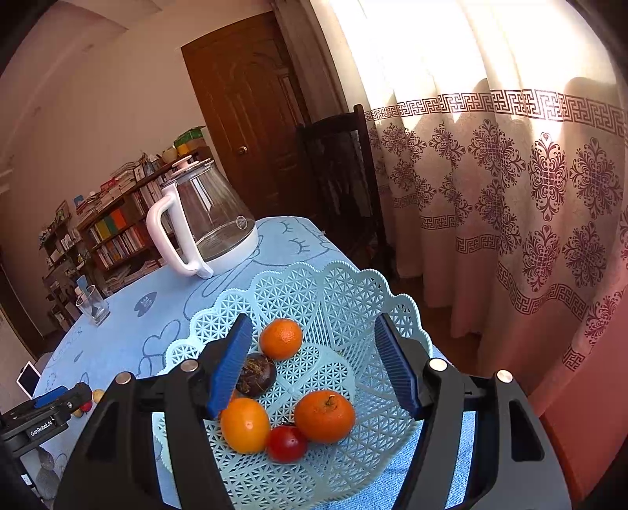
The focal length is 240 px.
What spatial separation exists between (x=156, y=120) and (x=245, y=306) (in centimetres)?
210.1

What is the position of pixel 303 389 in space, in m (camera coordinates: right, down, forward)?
(-0.006, 0.108, 0.175)

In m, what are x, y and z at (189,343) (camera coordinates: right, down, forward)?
(-0.119, 0.084, 0.202)

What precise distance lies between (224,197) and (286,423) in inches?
13.72

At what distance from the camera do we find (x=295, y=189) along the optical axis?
1964 millimetres

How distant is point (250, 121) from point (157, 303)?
1.750 m

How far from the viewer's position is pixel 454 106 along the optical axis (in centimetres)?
41.3

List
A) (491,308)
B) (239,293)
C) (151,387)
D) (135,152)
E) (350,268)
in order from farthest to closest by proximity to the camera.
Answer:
(135,152) → (491,308) → (239,293) → (350,268) → (151,387)

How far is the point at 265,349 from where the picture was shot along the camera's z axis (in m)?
0.195

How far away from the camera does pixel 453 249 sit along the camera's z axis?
0.751 m

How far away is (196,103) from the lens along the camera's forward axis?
4.935 feet

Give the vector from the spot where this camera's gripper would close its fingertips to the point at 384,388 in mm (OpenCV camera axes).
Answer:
(48, 54, 13)

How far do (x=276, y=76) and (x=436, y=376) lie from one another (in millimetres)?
2105

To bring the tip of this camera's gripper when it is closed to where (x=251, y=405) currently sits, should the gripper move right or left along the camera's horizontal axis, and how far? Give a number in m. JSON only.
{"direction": "left", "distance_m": 0.044}

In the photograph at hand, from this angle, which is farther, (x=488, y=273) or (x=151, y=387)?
(x=488, y=273)

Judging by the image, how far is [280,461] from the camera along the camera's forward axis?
0.383 feet

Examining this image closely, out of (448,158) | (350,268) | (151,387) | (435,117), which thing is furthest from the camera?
(448,158)

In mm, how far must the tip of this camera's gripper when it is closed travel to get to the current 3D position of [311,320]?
101

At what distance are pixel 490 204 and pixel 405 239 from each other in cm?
53.7

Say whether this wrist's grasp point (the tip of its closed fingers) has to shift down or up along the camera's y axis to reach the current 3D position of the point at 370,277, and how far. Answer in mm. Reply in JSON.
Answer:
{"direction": "up", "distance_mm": 20}

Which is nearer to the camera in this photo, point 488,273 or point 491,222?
point 491,222

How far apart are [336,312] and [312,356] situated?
0.151 feet

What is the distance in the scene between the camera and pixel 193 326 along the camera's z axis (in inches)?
8.35

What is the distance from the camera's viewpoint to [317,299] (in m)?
0.229

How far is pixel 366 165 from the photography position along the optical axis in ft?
3.316

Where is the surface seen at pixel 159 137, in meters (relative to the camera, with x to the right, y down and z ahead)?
(-1.261, -0.985, 1.524)
